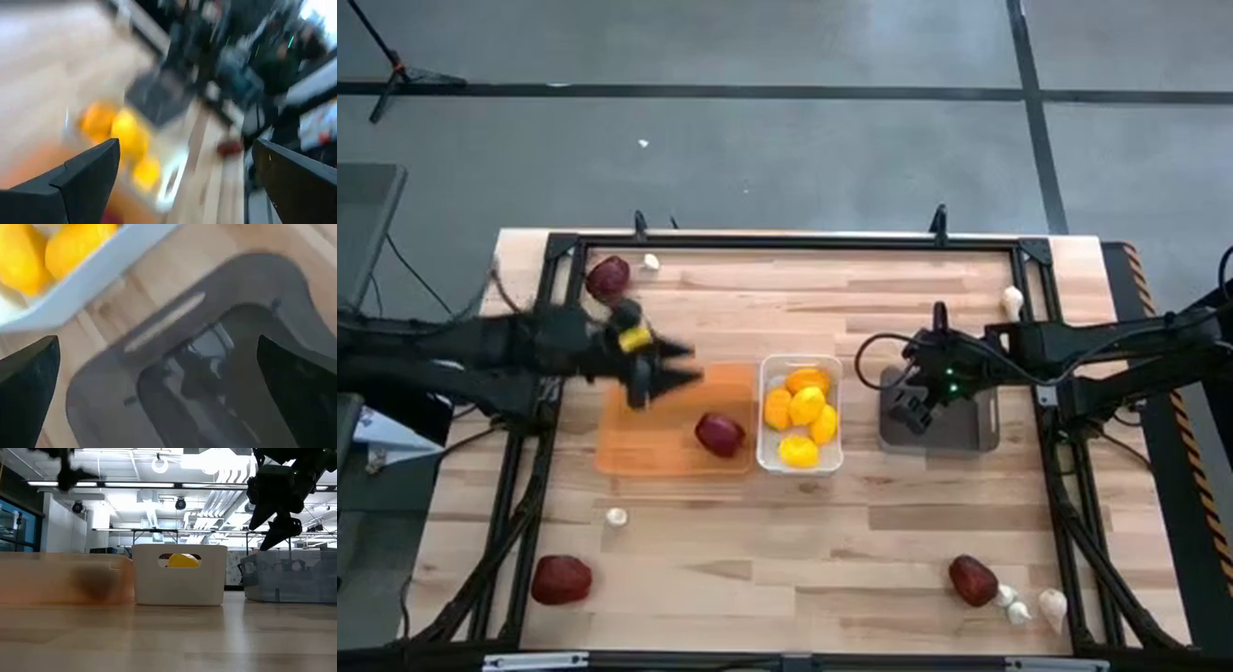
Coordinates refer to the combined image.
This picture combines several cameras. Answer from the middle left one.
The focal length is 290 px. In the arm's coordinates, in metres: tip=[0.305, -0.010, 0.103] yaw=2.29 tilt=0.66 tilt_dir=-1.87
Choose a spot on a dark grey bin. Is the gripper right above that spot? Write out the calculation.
Dark grey bin: pixel (202, 369)
Spot straight below the gripper: (210, 351)
Gap right in the picture ~ -0.006 m
Gap up in the picture ~ -0.013 m
Picture right, in the arm's axes = (cos(yaw), sin(yaw)) = (cos(2.29), sin(2.29)) = (-0.659, 0.752)
Picture up, in the arm's axes = (-sin(yaw), cos(yaw)) = (-0.752, -0.659)
Move = gap right * picture right + gap up * picture up = -0.006 * (-0.659, 0.752) + (-0.013) * (-0.752, -0.659) = (0.014, 0.004) m
New position = tip + move = (0.305, -0.010) + (0.014, 0.004) = (0.319, -0.006) m
Length of the move = sqrt(0.014**2 + 0.004**2) = 0.015 m
Lined up (within 0.02 m)? 0.015 < 0.02, so yes
